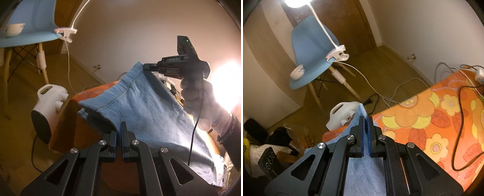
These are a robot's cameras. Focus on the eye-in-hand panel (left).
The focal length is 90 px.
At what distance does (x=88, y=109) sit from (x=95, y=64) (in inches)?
34.49

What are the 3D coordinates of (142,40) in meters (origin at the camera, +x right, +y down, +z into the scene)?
(0.179, -0.463, 0.591)

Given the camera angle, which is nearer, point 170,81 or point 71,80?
point 170,81

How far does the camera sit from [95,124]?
125 millimetres

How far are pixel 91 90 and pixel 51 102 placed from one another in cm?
15.7

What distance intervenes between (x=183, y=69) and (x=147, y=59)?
0.53 m

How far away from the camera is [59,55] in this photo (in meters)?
1.04

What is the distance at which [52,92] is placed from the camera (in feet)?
0.83

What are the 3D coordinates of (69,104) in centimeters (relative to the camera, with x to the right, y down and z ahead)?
(-10.0, 1.0, 16.3)

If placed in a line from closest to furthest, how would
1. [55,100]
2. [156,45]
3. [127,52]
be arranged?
[55,100] < [156,45] < [127,52]

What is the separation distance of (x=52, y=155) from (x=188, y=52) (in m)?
0.60

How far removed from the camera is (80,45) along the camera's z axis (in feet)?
2.99

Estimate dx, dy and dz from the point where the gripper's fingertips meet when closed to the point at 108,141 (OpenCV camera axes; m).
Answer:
(-0.010, 0.005, -0.052)

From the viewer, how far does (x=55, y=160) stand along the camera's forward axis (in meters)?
0.27

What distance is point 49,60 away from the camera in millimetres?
837

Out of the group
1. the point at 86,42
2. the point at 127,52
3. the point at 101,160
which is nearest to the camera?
the point at 101,160

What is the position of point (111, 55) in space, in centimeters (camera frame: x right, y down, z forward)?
(-7.3, -40.7, 77.0)

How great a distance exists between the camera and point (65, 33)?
26.6 centimetres

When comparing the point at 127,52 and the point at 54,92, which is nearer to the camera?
the point at 54,92

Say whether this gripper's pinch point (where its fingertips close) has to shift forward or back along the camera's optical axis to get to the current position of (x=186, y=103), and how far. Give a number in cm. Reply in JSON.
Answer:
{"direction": "forward", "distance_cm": 4.5}

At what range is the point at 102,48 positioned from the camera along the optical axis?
786 millimetres

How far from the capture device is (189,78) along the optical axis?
16.0 centimetres

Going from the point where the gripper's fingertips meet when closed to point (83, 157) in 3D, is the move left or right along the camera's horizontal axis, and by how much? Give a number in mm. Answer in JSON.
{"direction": "left", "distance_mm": 28}

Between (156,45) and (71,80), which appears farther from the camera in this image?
(71,80)

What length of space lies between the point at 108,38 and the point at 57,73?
1.994 feet

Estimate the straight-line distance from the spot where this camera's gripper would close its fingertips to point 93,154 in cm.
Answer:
7.3

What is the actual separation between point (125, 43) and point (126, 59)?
5.56 inches
